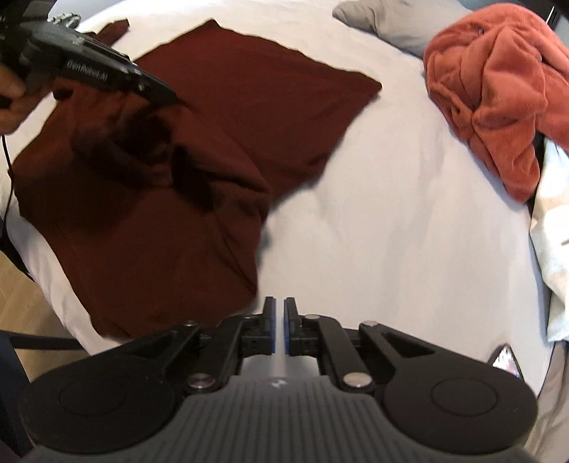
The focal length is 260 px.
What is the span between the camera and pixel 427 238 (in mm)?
231

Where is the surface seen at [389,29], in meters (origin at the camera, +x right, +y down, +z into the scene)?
(0.262, -0.499, 0.442)

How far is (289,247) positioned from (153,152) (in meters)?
0.150

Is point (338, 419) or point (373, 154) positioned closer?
point (338, 419)

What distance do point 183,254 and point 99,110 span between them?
0.236 meters

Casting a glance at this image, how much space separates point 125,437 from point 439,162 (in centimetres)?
36.5

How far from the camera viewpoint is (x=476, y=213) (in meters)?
0.254

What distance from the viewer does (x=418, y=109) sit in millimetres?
332

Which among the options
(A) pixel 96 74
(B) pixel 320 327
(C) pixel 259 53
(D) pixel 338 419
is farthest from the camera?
(C) pixel 259 53

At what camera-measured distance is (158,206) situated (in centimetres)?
20.8

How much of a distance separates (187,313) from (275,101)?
9.59 inches

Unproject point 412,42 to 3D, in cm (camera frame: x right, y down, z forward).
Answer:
(30.6, -45.4, 42.7)

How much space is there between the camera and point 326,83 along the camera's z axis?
30.7cm

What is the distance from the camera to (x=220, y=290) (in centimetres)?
17.8

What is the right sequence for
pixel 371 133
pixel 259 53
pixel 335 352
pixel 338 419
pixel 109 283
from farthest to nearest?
pixel 259 53 > pixel 371 133 > pixel 109 283 > pixel 335 352 > pixel 338 419

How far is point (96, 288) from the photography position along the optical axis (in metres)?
0.173

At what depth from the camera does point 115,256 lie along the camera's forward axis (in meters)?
0.187

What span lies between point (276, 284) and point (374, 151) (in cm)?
18.5

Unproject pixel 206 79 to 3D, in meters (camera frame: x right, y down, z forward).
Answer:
(-0.095, -0.209, 0.294)

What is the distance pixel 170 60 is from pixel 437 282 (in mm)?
450

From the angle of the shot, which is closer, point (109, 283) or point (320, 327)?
point (320, 327)

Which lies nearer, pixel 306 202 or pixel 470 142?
pixel 306 202

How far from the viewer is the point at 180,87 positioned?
28.3 centimetres
